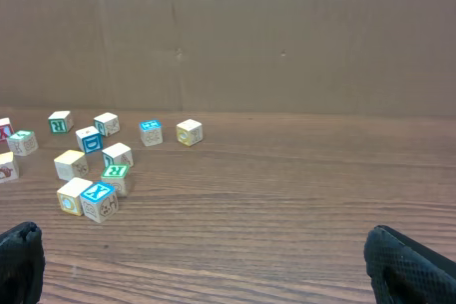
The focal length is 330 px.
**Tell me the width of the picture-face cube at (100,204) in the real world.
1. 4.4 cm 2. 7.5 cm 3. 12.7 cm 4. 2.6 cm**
1

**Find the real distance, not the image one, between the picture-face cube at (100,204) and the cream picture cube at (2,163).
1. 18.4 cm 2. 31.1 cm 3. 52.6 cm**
1

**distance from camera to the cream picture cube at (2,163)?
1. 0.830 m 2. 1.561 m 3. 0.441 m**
3

